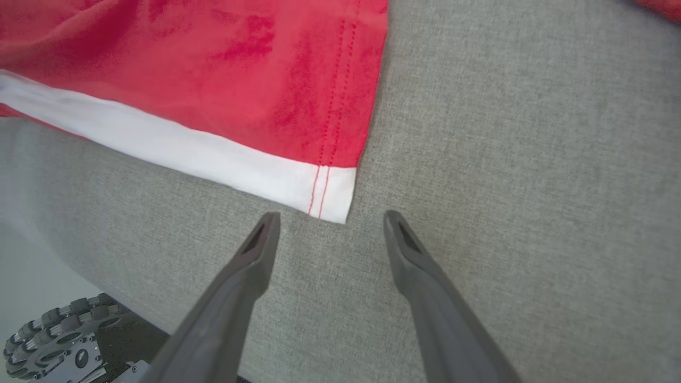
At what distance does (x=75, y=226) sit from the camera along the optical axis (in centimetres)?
15.8

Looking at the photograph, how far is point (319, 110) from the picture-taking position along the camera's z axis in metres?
0.121

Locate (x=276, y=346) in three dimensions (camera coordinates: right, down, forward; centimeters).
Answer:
(-2.8, 7.0, 11.8)

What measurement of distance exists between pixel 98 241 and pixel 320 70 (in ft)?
0.534

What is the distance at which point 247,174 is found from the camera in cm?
12.7

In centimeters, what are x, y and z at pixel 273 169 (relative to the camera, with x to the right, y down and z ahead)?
(-3.1, -1.0, 12.5)

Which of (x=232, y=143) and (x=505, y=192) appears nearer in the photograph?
(x=505, y=192)

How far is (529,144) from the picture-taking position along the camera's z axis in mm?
102

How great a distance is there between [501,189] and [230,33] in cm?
15.0

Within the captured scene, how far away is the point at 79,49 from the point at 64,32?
1.1cm

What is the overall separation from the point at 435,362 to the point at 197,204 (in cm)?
12.5

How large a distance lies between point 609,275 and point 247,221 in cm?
14.7

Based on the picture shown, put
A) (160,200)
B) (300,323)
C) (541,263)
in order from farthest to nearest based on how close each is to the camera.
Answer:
(160,200) > (300,323) > (541,263)

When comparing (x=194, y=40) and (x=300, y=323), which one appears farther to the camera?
(x=194, y=40)

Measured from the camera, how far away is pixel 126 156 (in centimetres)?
15.0

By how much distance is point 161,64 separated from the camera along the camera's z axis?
145mm

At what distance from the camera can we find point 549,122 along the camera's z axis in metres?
0.102

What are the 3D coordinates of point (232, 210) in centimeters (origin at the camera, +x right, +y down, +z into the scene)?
(-5.3, 0.9, 12.9)

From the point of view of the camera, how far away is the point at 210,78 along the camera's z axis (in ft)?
0.451

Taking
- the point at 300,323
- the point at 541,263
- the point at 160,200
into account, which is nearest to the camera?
the point at 541,263

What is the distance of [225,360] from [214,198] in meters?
0.088

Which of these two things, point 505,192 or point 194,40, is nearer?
point 505,192

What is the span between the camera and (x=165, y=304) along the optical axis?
13.4 centimetres
